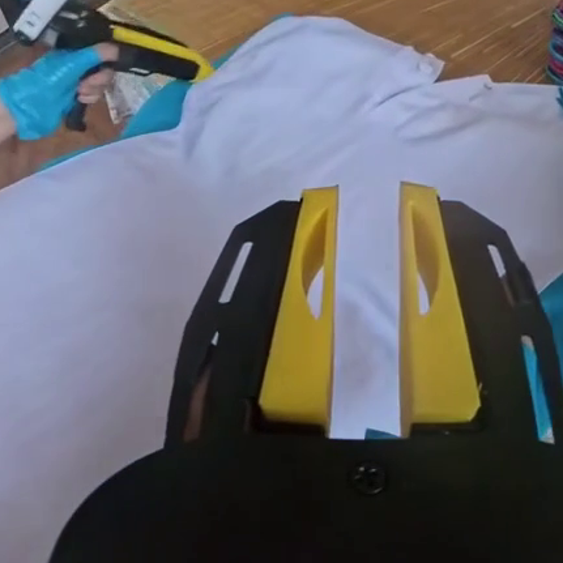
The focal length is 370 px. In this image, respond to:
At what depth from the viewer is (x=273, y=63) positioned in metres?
0.41

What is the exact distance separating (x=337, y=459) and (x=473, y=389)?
0.03 m

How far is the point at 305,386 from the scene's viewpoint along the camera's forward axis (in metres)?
0.07

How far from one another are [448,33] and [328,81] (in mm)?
329

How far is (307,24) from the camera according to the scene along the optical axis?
1.315 feet

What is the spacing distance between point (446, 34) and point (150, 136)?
1.725ft

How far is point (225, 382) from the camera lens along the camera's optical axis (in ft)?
0.24

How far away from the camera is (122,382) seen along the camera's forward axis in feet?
1.03

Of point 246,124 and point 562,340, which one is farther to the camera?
point 246,124

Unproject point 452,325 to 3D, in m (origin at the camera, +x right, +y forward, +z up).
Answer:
(0.035, 0.072, -0.011)

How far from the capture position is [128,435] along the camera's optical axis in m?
0.29

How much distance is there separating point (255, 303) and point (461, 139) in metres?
0.34

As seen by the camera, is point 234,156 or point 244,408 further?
point 234,156

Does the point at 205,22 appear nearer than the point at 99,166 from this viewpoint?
No

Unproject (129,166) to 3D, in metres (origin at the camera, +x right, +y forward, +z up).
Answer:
(-0.192, 0.426, 0.131)

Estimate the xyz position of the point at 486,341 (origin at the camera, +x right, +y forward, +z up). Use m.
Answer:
(0.041, 0.068, -0.014)

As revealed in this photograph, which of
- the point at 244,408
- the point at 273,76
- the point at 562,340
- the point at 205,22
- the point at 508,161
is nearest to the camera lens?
the point at 244,408

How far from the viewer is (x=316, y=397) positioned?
0.07 m

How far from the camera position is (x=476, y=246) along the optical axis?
8.3cm

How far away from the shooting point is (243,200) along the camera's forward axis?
390mm

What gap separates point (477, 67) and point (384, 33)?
0.585ft

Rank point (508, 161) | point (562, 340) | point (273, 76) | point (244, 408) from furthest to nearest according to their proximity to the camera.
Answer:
point (273, 76)
point (508, 161)
point (562, 340)
point (244, 408)

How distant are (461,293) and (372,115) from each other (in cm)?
36.0
